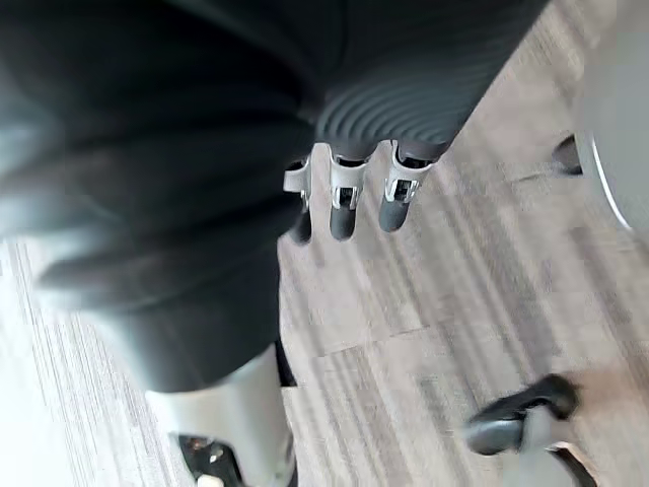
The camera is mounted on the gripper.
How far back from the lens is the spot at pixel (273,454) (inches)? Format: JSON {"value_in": 2.9}
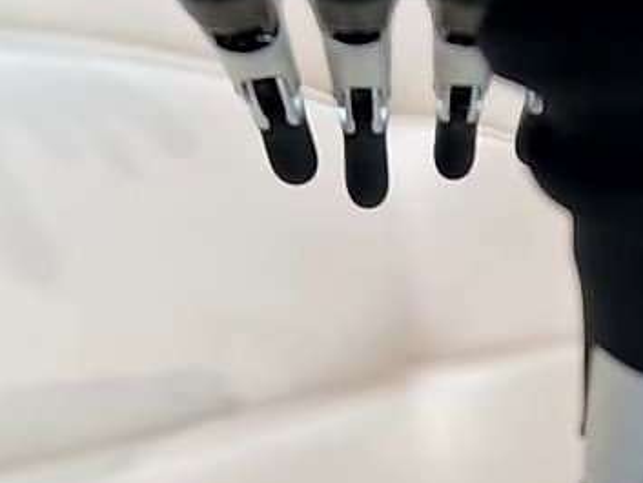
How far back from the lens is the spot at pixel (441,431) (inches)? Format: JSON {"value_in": 14.1}
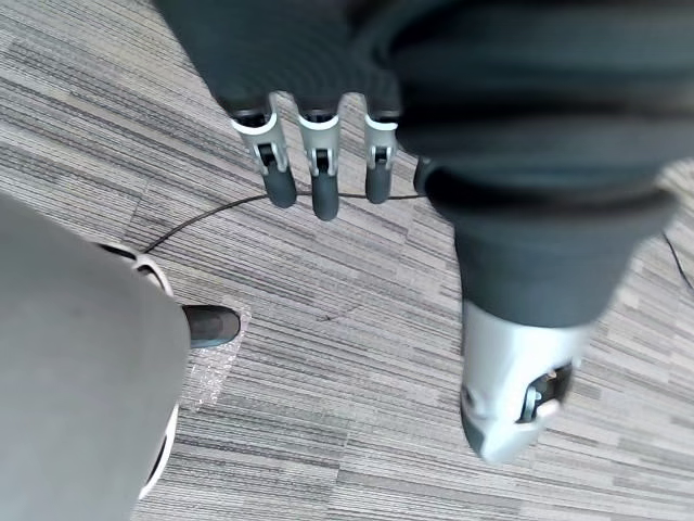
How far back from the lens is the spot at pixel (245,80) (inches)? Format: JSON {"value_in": 2.9}
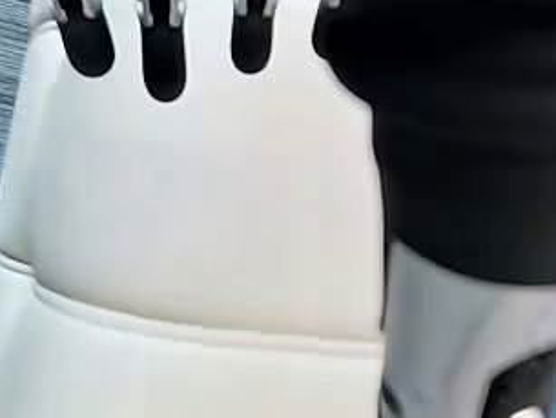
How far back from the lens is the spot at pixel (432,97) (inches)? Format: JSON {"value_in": 2.5}
